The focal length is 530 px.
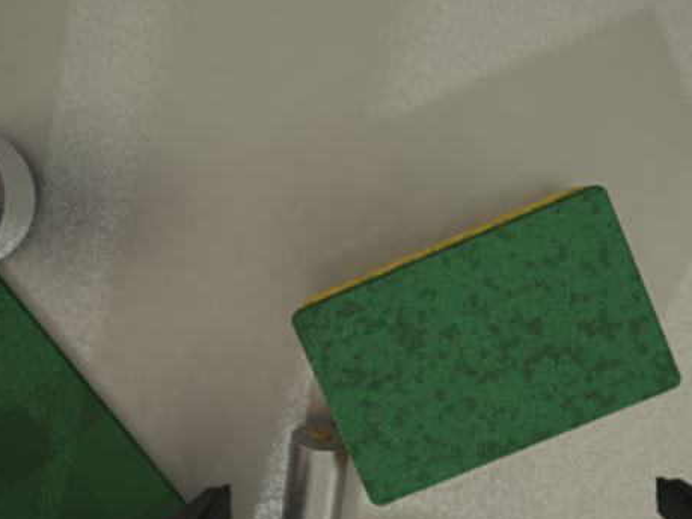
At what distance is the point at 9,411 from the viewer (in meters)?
0.204

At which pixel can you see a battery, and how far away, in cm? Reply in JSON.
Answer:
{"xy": [311, 513], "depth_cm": 18.0}

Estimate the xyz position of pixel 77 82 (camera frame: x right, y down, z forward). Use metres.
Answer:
(-0.096, -0.064, 0.193)

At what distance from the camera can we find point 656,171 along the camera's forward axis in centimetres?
17.9

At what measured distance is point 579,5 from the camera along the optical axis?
0.176 meters

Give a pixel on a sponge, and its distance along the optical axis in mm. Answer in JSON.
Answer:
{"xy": [486, 344], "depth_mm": 164}

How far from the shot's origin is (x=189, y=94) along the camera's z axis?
190mm

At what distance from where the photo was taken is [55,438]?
0.669 ft

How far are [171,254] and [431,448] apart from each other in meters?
0.114

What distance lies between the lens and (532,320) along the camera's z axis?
16.2 cm

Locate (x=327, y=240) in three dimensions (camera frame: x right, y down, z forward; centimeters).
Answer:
(-0.6, -0.7, 19.1)

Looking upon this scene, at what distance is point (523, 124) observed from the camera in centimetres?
18.1

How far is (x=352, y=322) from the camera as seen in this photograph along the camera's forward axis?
0.167 m

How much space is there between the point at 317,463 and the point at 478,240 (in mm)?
90

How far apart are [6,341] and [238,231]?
94 mm
